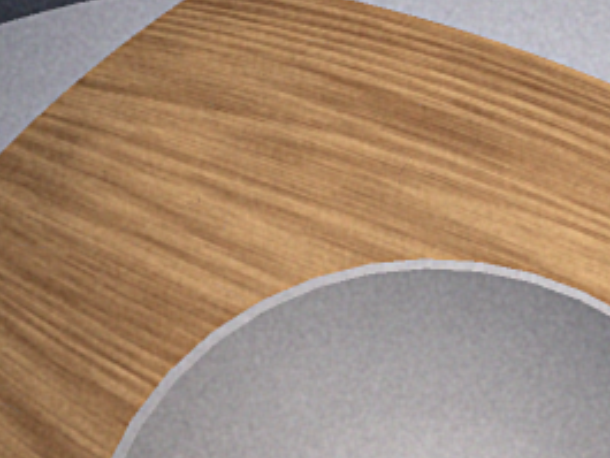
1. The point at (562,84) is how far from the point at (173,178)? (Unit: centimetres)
Around 18.5 centimetres
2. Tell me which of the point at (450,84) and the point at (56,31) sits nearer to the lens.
The point at (450,84)
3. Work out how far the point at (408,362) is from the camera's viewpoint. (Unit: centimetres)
Around 14.5 centimetres
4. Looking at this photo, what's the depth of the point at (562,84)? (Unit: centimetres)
Around 25.3 centimetres
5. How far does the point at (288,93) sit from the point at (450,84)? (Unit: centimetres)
Around 7.4 centimetres
